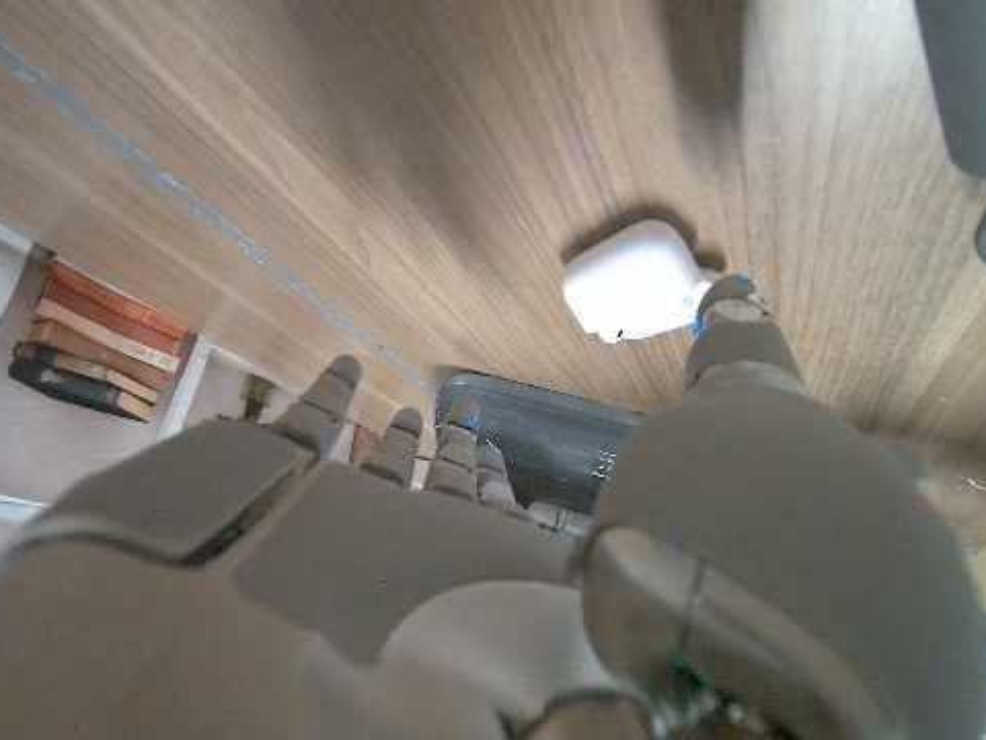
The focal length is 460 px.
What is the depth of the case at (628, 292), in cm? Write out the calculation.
Real size ≈ 5.3 cm
Edges: (577, 320), (693, 257)
Apparent size = √((693 − 577)² + (320 − 257)²) = 132 px
Depth = focal length × real size / apparent size = 460 × 5.3 / 132 = 18.5 cm
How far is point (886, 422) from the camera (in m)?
0.270
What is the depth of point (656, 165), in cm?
15.9
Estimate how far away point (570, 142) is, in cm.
16.0
